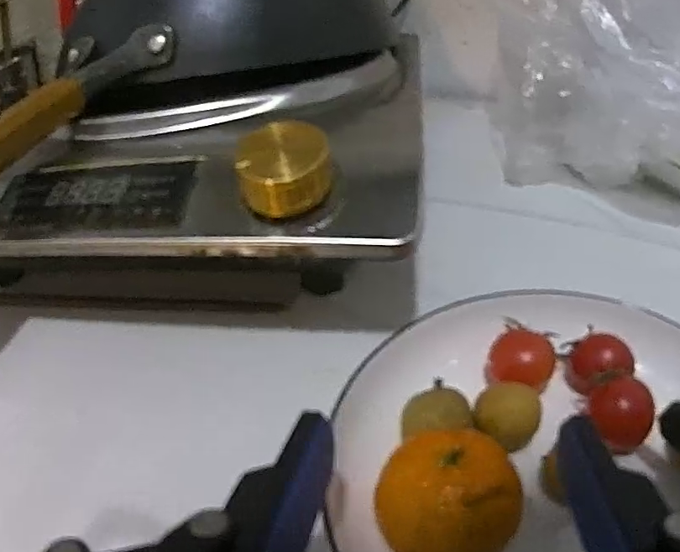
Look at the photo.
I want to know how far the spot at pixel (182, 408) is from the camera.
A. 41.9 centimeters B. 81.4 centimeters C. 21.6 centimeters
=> C.
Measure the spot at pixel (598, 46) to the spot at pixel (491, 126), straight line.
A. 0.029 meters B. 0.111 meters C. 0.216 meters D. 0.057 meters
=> C.
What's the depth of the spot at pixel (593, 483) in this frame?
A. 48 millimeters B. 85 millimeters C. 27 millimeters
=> B.
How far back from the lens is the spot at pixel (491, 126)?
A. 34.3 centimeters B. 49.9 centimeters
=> B.
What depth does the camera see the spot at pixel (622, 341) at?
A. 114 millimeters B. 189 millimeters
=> B.
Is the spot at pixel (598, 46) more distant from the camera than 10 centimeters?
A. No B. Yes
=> B.
